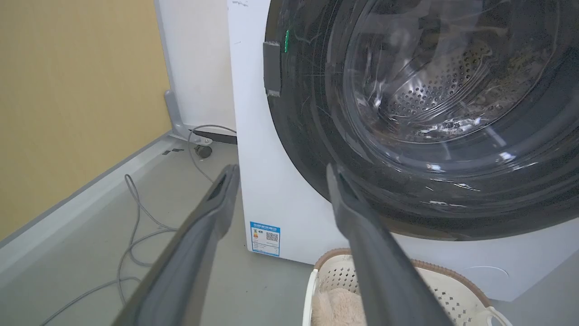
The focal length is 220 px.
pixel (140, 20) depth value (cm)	72
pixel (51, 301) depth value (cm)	46
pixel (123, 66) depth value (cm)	70
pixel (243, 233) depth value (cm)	63
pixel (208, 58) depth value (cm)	86
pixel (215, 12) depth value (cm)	76
